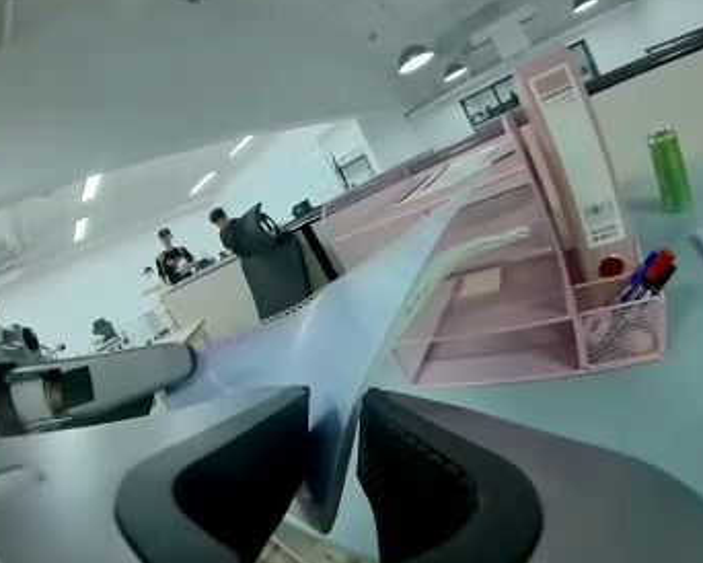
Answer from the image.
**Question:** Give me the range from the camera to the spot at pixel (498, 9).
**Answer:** ~4251 millimetres

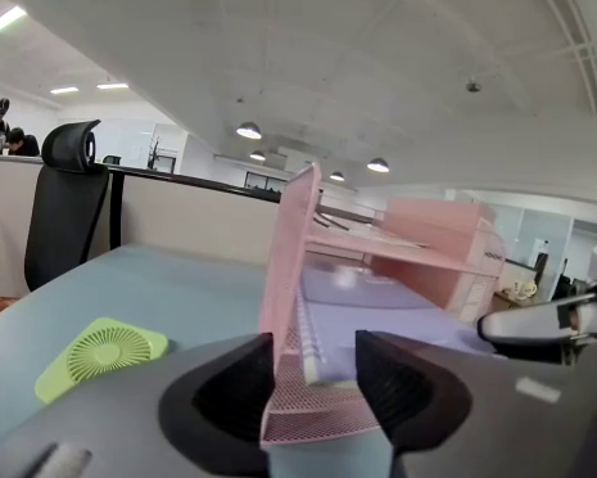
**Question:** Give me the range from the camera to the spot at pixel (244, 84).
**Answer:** ~3566 millimetres

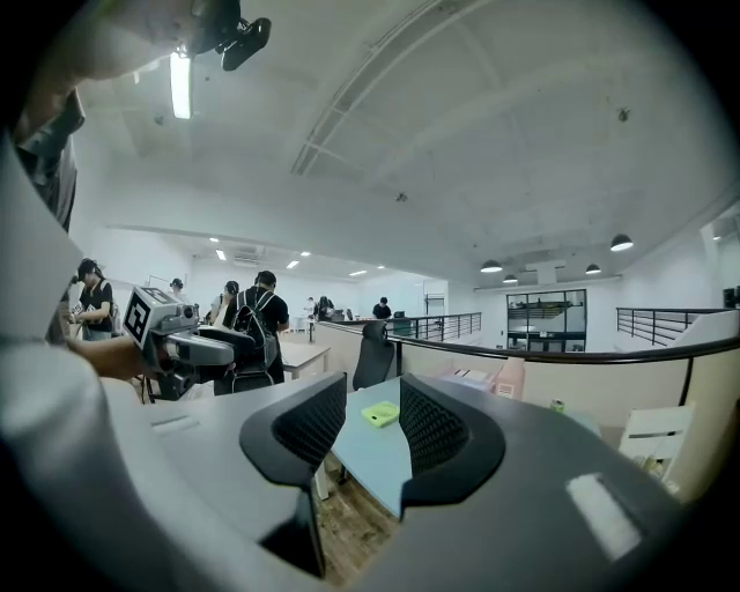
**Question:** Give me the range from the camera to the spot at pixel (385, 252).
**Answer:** ~3669 millimetres

